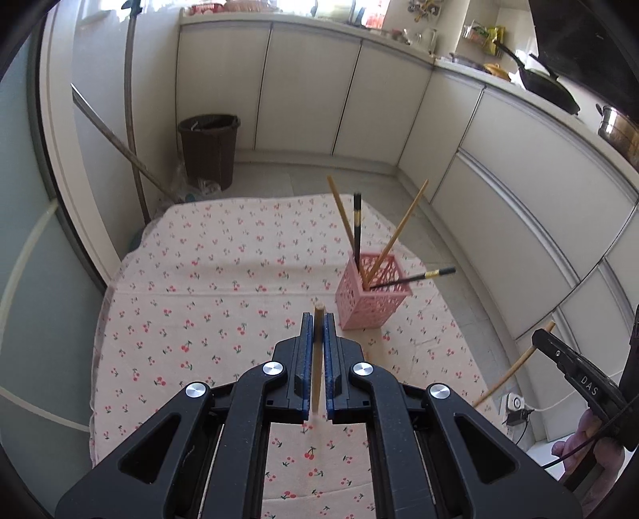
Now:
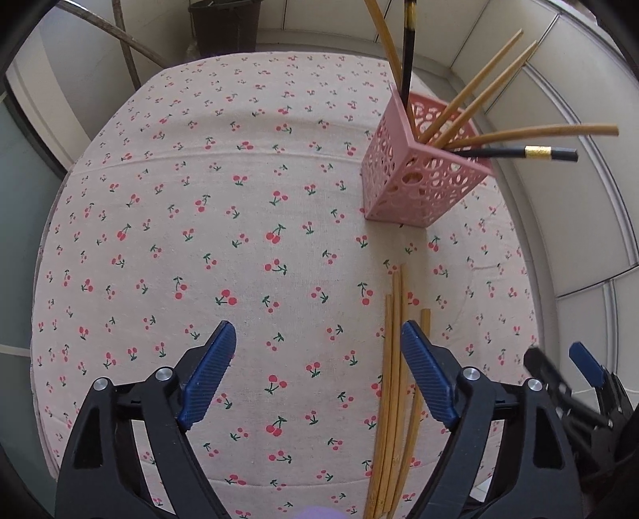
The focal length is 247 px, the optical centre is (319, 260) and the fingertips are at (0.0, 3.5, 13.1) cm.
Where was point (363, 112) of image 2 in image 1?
[332, 254]
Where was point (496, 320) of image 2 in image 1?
[439, 372]
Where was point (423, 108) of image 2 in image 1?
[369, 259]
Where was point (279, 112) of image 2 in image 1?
[278, 262]
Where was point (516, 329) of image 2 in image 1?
[458, 374]
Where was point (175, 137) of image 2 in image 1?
[208, 278]
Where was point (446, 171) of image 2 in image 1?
[383, 300]
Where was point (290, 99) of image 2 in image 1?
[283, 250]
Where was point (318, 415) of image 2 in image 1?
[334, 443]
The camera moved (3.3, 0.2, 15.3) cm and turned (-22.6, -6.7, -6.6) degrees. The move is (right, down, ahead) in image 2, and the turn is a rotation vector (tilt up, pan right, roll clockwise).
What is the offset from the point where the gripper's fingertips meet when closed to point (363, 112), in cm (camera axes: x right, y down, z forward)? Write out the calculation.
In image 1: (332, 254)
Lens distortion: too large to triangulate
Depth by eye ≈ 26.2 cm
Right of the camera ≈ 5.4 cm
Down from the camera ≈ -18.3 cm
Offset = (right, down, depth) − fingertips = (5.4, -18.3, 26.2) − (0.0, 3.5, 13.1) = (5.4, -21.8, 13.1) cm
Would the fingertips close on that exact spot? no
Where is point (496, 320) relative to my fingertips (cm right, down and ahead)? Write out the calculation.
In image 1: (439, 372)
Lens distortion: too large to triangulate
Depth by eye ≈ 20.9 cm
Right of the camera ≈ 19.0 cm
Down from the camera ≈ 6.5 cm
Offset = (right, down, depth) − fingertips = (19.0, 6.5, 20.9) − (0.0, 3.5, 13.1) = (19.0, 3.0, 7.8) cm
Would the fingertips close on that exact spot? no
